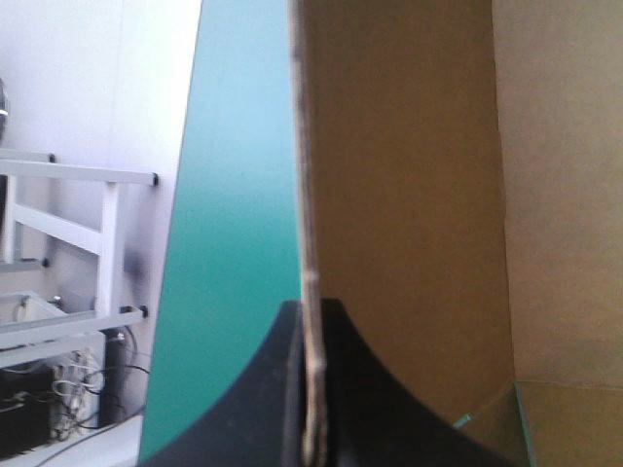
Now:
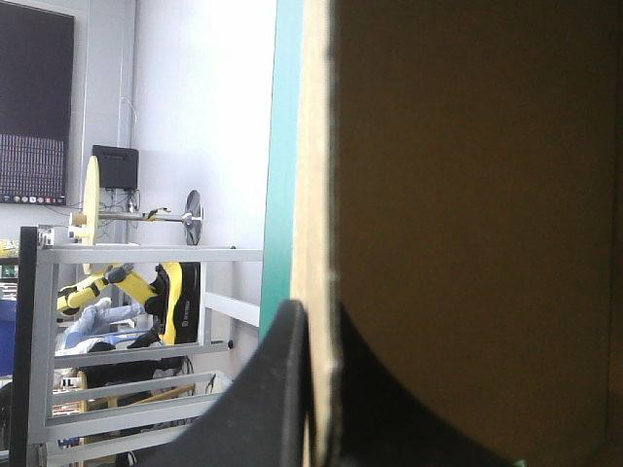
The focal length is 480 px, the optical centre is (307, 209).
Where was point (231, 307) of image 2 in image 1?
[51, 226]
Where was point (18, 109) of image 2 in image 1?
out of view
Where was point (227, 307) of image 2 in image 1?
[45, 225]
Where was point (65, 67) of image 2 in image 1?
out of view
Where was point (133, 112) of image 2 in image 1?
out of view
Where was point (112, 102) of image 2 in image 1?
out of view
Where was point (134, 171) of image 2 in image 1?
out of view
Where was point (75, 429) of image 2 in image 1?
out of view
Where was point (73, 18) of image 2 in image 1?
out of view
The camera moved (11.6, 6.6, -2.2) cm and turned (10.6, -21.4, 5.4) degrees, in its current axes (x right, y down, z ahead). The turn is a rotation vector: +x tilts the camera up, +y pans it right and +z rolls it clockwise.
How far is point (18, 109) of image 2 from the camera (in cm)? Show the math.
Match in image 1: out of view, so can't triangulate
Estimated depth ≈ 397.9 cm
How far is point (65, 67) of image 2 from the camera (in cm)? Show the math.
Match in image 1: out of view, so can't triangulate
Estimated depth ≈ 412.6 cm
